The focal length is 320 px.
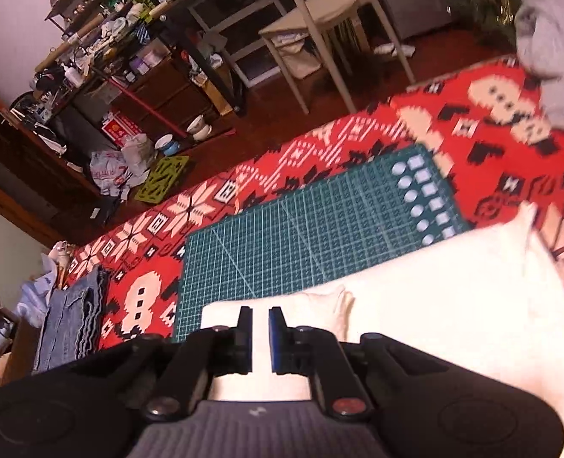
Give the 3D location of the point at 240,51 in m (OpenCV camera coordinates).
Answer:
(-0.223, -1.048, 1.642)

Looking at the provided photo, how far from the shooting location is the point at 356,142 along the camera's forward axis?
1.141 feet

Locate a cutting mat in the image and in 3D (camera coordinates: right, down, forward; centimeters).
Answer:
(311, 230), at (2.8, 0.1, 30.5)

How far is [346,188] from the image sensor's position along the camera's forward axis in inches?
12.31

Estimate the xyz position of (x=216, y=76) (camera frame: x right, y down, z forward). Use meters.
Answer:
(-0.325, -0.794, 1.481)

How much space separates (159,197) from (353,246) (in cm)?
135.6

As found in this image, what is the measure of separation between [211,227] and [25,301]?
1356 mm

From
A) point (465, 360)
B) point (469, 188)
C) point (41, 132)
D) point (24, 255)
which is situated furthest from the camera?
point (41, 132)

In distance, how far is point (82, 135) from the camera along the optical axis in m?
2.022

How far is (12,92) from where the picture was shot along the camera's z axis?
1.564 metres

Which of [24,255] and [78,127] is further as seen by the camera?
[78,127]

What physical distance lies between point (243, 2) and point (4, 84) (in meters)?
1.876

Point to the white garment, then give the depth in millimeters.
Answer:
[460, 297], 184 millimeters

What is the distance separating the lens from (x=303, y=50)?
4.857 ft

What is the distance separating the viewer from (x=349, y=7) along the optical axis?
85.5cm

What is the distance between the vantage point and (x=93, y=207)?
193.6cm

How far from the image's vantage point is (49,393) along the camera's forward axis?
45mm

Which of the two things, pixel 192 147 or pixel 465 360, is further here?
pixel 192 147

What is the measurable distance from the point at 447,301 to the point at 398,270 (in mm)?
46
